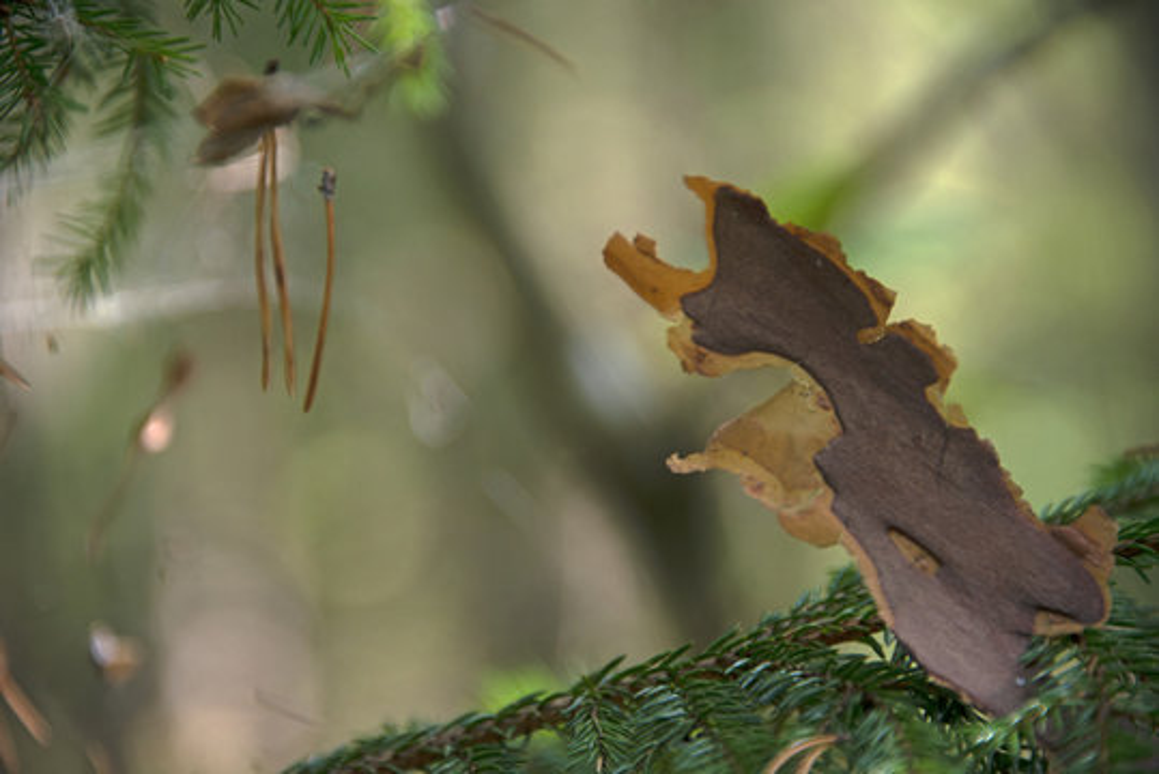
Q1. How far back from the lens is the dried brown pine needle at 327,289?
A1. Approximately 0.237 m

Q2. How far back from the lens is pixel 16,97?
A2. Approximately 0.206 m

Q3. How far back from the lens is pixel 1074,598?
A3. Approximately 0.182 m

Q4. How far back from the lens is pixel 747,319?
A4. Approximately 0.187 m

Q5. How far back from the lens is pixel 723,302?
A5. Approximately 0.188 m

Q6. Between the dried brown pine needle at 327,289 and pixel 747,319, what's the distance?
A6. Approximately 0.092 m

